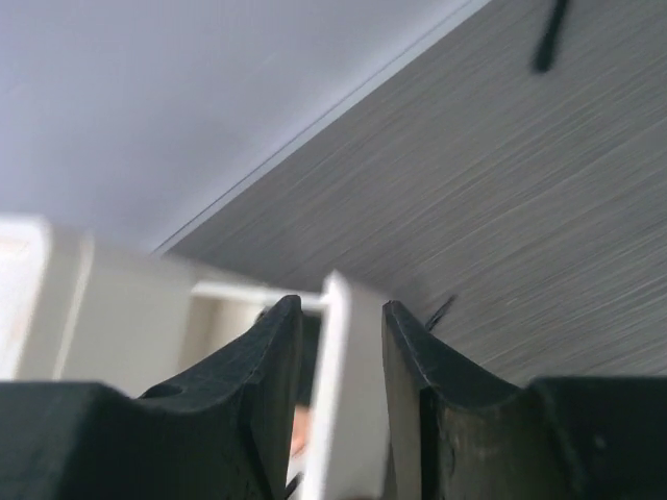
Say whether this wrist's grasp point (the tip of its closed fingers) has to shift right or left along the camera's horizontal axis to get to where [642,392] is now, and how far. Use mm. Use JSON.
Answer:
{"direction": "right", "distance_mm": 21}

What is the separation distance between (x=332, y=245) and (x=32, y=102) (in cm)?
29.9

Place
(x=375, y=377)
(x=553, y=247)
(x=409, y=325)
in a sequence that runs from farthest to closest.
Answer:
(x=553, y=247)
(x=375, y=377)
(x=409, y=325)

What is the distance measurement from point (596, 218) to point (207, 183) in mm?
422

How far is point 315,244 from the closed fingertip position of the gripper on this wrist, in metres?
0.318

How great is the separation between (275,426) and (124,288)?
0.221 meters

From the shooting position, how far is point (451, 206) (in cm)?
39.0

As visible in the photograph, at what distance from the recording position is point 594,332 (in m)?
0.303

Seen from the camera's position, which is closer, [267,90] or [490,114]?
[490,114]

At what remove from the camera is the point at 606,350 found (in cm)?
29.7

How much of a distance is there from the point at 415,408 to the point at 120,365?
10.02 inches

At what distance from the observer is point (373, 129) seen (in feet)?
1.514

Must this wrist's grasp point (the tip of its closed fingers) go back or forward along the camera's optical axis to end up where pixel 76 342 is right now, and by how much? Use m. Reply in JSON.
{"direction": "forward", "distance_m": 0.106}

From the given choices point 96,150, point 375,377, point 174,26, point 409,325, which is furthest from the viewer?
point 96,150

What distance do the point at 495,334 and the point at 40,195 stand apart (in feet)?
1.623

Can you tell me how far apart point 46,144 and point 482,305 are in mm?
438

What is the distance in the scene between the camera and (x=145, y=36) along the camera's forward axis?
38.5 centimetres

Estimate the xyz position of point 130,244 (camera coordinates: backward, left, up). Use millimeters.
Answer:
(-612, 271, 8)

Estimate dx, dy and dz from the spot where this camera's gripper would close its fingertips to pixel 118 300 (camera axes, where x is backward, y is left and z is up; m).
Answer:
(-0.127, 0.132, -0.011)

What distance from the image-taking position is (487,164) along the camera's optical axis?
1.253 ft

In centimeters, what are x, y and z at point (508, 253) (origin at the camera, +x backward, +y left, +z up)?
(-35.2, -13.9, -0.3)

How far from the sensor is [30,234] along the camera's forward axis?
0.825 ft

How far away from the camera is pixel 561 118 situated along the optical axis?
1.168ft

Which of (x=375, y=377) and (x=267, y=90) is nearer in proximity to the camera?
(x=375, y=377)

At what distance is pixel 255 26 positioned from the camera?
40.3 centimetres

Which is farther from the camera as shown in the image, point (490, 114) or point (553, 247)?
point (490, 114)

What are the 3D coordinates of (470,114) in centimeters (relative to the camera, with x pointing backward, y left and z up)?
(-40.4, -12.4, 12.3)
